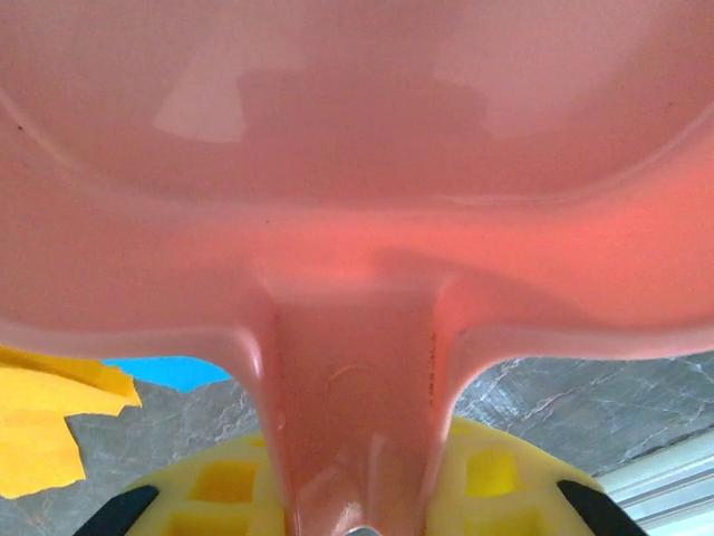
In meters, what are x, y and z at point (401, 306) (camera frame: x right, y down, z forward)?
(0.007, 0.005, 0.062)

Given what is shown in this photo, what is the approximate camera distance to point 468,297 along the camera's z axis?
61mm

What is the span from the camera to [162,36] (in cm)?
6.7

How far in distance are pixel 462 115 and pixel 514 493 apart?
0.193ft

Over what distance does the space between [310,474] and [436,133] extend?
0.196 feet

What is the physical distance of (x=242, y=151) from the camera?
0.242ft

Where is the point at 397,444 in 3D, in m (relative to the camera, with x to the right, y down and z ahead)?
(0.007, 0.028, 0.069)

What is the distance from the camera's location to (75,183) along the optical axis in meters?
0.073

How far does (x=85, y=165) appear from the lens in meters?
0.074

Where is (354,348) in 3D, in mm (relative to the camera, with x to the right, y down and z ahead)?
(0, 12, 64)

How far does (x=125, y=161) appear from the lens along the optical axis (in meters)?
0.075

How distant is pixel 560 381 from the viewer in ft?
0.476

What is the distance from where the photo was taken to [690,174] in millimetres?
67

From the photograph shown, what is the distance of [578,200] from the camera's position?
73mm

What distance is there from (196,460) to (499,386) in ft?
0.346

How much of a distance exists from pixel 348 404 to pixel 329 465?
12mm

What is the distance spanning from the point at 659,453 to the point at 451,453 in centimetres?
16.5

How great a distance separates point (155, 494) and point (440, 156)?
6.9 centimetres
